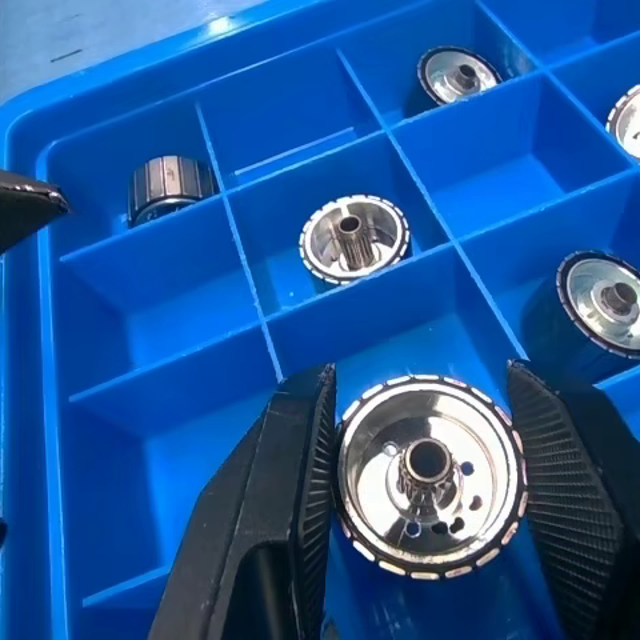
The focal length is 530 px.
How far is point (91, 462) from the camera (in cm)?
12.5
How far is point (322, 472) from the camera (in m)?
0.081
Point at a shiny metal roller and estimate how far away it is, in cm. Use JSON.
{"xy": [434, 494], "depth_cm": 9.5}
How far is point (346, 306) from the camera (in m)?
0.138
